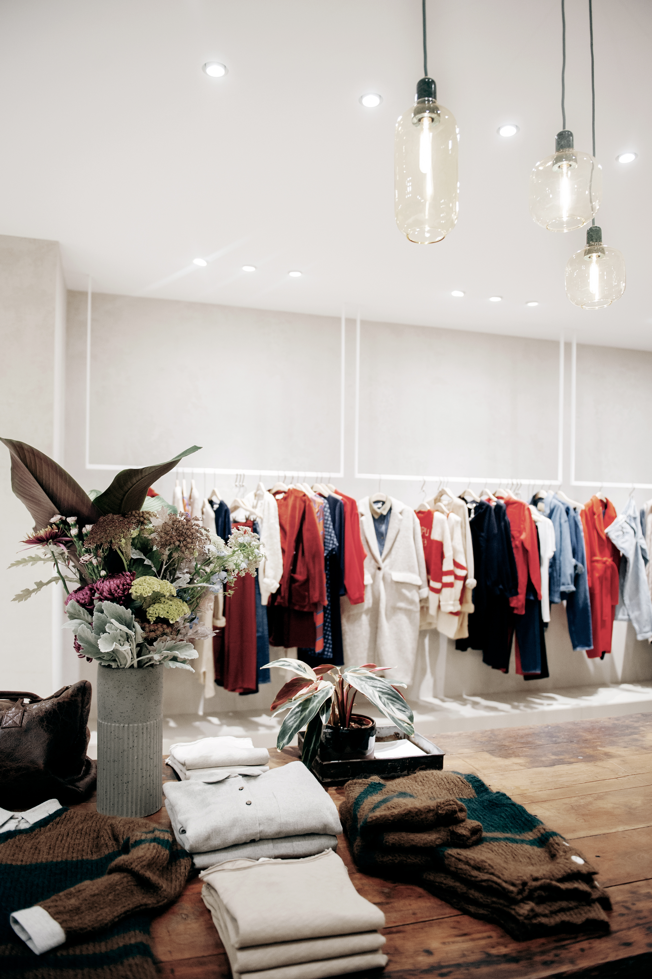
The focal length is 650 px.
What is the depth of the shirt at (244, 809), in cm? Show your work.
Edges: (170, 817), (329, 796)
Physical span ≈ 30.7 cm
Apparent span = √((329 − 170)² + (817 − 796)²) = 160 px
Distance = focal length × physical span / apparent span = 650 × 30.7 / 160 = 124.7 cm
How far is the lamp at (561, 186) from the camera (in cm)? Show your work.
Edges: (565, 130), (565, 231)
Physical span ≈ 20.6 cm
Apparent span = 231 − 130 = 101 px
Distance = focal length × physical span / apparent span = 650 × 20.6 / 101 = 132.6 cm
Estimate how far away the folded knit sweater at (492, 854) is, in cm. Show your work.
Edges: (344, 788), (610, 909)
Physical span ≈ 48.9 cm
Apparent span = √((610 − 344)² + (909 − 788)²) = 292 px
Distance = focal length × physical span / apparent span = 650 × 48.9 / 292 = 108.9 cm
